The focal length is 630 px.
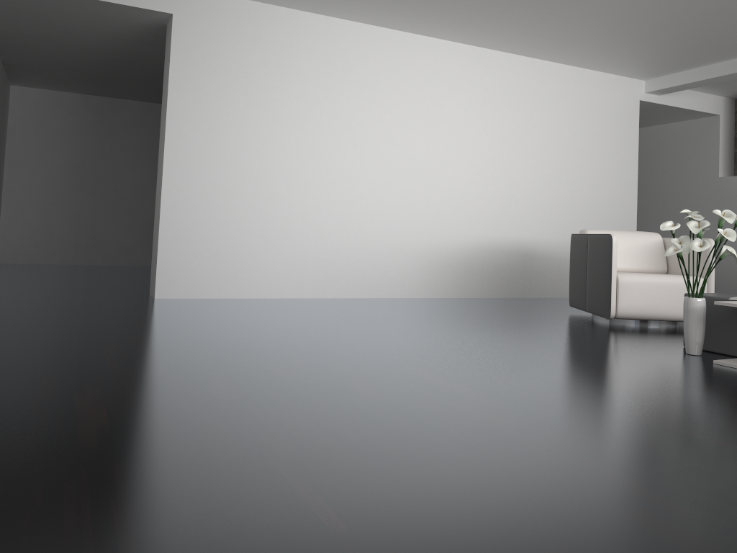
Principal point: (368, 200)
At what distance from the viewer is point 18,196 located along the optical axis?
26.5 feet

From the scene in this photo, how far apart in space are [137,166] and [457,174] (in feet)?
15.6

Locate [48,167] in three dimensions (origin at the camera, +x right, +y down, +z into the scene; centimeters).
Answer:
(-415, -43, 823)

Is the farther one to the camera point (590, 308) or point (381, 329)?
point (590, 308)

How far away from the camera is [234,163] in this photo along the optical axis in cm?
524

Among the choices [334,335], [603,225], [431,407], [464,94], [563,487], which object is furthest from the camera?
[603,225]

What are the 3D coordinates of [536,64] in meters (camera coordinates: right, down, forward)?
(1.77, -1.43, 6.66)

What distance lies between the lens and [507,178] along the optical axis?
6449 mm

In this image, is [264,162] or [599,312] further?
[264,162]

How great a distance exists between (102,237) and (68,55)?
2.84 metres

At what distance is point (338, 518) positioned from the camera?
128cm

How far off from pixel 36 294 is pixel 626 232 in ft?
15.5

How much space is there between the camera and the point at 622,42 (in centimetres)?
600

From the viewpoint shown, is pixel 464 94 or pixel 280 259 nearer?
pixel 280 259

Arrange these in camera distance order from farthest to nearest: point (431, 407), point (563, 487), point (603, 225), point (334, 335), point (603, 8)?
point (603, 225) > point (603, 8) > point (334, 335) > point (431, 407) > point (563, 487)

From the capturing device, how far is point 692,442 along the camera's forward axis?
6.21ft

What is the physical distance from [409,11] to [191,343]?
351cm

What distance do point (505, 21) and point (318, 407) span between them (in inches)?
172

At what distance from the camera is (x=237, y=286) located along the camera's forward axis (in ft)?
17.1

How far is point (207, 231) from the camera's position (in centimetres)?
514

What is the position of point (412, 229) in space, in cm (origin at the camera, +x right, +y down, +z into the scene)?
(42, 27, 596)

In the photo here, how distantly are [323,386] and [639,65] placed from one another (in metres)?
5.72

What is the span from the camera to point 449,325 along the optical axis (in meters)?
4.21
